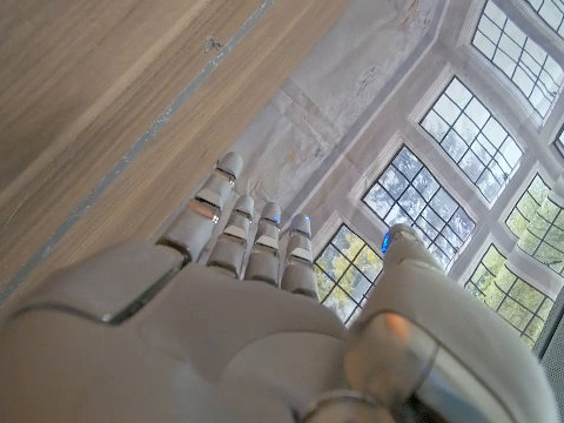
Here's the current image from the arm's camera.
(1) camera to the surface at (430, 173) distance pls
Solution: 62.4 cm
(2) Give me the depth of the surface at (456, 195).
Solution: 63.1 cm
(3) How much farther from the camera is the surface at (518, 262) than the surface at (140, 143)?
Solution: 38.1 cm
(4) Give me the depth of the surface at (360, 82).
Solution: 62.4 cm
